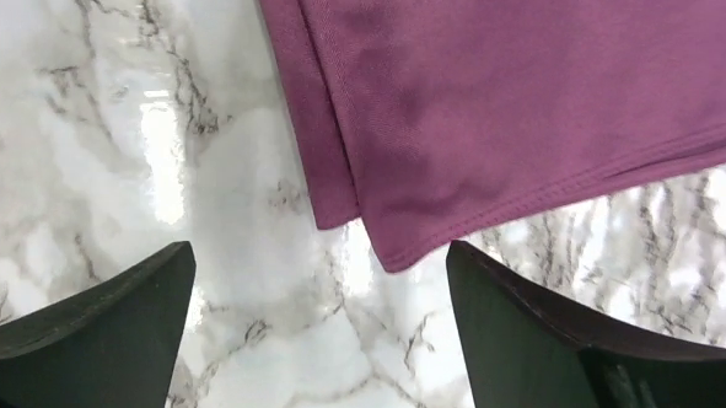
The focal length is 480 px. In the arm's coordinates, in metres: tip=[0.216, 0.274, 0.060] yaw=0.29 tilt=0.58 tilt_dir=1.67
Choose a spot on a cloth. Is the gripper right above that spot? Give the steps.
Cloth: pixel (498, 58)
Where the gripper would land: (312, 220)
Offset right in the image ~ 0.069 m
Offset up in the image ~ 0.057 m
Image right, in the arm's axes = (cos(yaw), sin(yaw)) = (cos(0.29), sin(0.29)) = (0.958, 0.286)
Image up, in the arm's axes = (-sin(yaw), cos(yaw)) = (-0.286, 0.958)
Move = offset right * image right + offset up * image up = 0.069 * (0.958, 0.286) + 0.057 * (-0.286, 0.958) = (0.050, 0.074) m
Goal = tip + move = (0.216, 0.274) + (0.050, 0.074) = (0.266, 0.348) m
Length of the move = sqrt(0.050**2 + 0.074**2) = 0.089 m
Lined up (within 0.02 m)? 0.089 >= 0.02, so no
